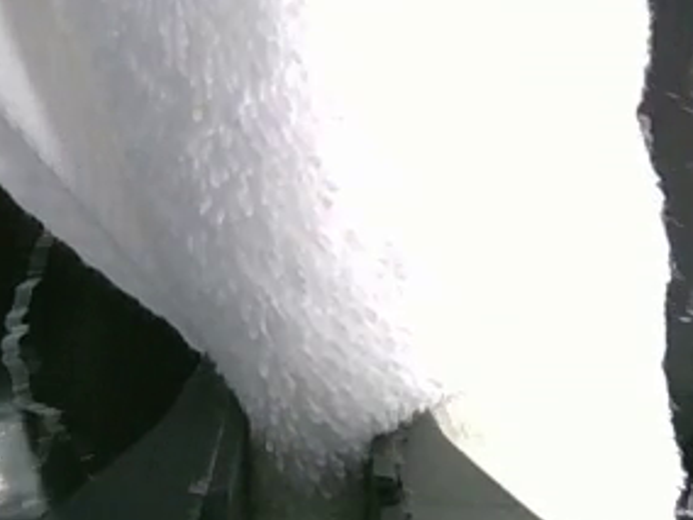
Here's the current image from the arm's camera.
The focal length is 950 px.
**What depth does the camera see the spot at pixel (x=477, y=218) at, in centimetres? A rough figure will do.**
11 cm

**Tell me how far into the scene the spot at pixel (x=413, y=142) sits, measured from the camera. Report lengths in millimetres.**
104 mm

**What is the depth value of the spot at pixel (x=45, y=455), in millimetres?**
176 mm

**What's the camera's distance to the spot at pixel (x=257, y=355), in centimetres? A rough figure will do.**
11 cm

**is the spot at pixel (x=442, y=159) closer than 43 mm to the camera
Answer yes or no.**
no

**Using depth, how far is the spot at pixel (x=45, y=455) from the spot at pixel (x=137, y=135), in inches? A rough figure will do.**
4 in

